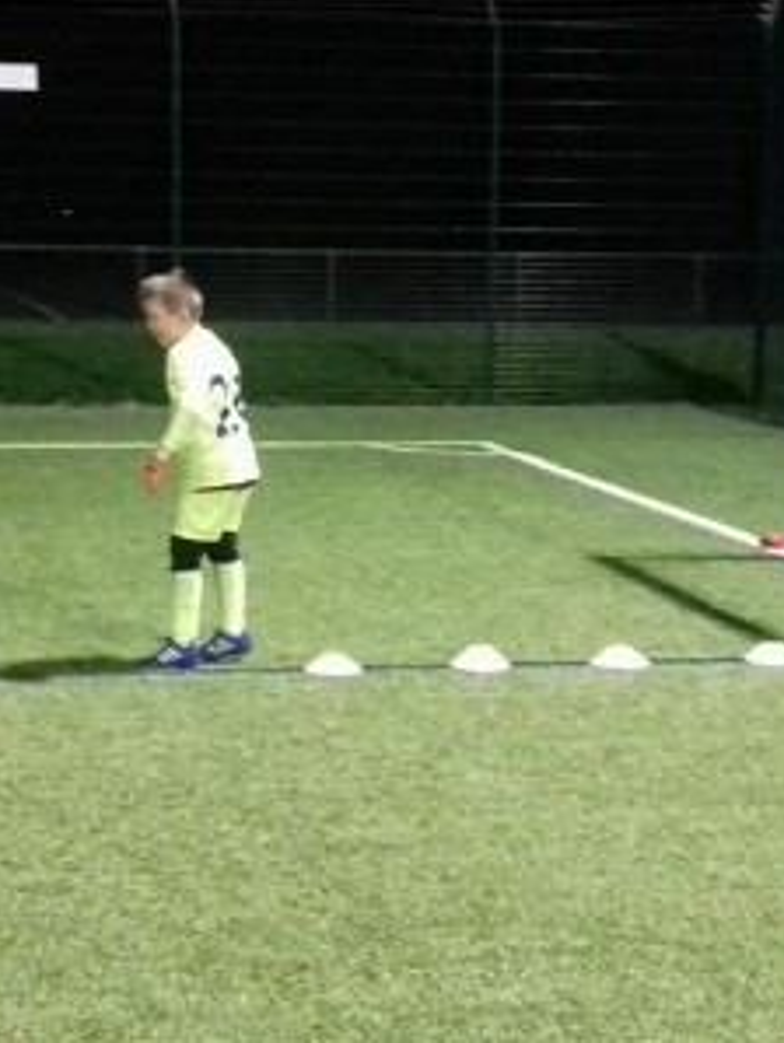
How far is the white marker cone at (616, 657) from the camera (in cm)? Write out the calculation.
Endpoints: (589, 663), (651, 663)
Physical size ≈ 24.1 cm
Size in the image = 651 − 589 = 62 px
Focal length ≈ 2120 px
Distance = focal length × physical size / size in the image = 2120 × 24.1 / 62 = 824.1 cm
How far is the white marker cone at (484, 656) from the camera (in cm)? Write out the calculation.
Endpoints: (448, 664), (511, 664)
Physical size ≈ 24.2 cm
Size in the image = 511 − 448 = 63 px
Distance = focal length × physical size / size in the image = 2120 × 24.2 / 63 = 814.3 cm
